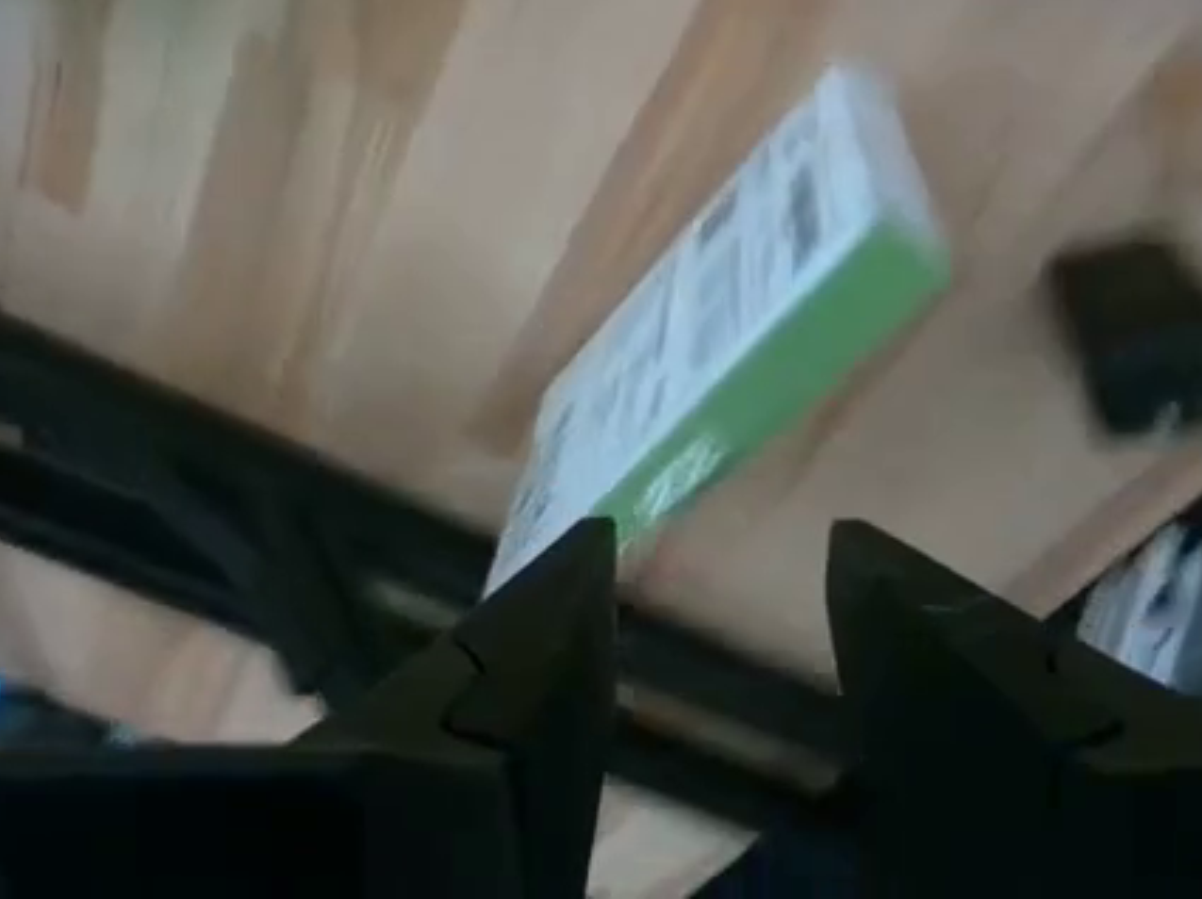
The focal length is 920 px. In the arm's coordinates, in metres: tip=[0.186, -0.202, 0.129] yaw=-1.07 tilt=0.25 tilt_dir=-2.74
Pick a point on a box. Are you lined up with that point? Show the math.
Box: pixel (798, 272)
Where the gripper would land: (712, 359)
Gap right in the picture ≈ 0.012 m
Gap up in the picture ≈ 0.016 m
Picture right, in the arm's axes = (cos(yaw), sin(yaw)) = (cos(-1.07), sin(-1.07)) = (0.480, -0.877)
Picture up, in the arm's axes = (-sin(yaw), cos(yaw)) = (0.877, 0.480)
Move = gap right × picture right + gap up × picture up = 0.012 × (0.480, -0.877) + 0.016 × (0.877, 0.480) = (0.020, -0.003) m
Target = tip + move = (0.186, -0.202) + (0.020, -0.003) = (0.206, -0.205) m
Length of the move = √(0.020² + (-0.003)²) = 0.02022 m
Lined up (within 0.02 m)? 0.02022 ≥ 0.02, so no
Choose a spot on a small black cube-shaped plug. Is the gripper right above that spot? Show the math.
Small black cube-shaped plug: pixel (1152, 332)
Where the gripper would land: (712, 359)
Gap right in the picture ≈ 0.089 m
Gap up in the picture ≈ -0.014 m (measured in the arm's xy plane; from this camera angle, the point appears above the landing spot)
Picture right, in the arm's axes = (cos(yaw), sin(yaw)) = (cos(-1.07), sin(-1.07)) = (0.480, -0.877)
Picture up, in the arm's axes = (-sin(yaw), cos(yaw)) = (0.877, 0.480)
Move = gap right × picture right + gap up × picture up = 0.089 × (0.480, -0.877) + (-0.014) × (0.877, 0.480) = (0.030, -0.085) m
Target = tip + move = (0.186, -0.202) + (0.030, -0.085) = (0.216, -0.287) m
Length of the move = √(0.030² + (-0.085)²) = 0.090 m
Lined up (within 0.02 m)? 0.090 ≥ 0.02, so no
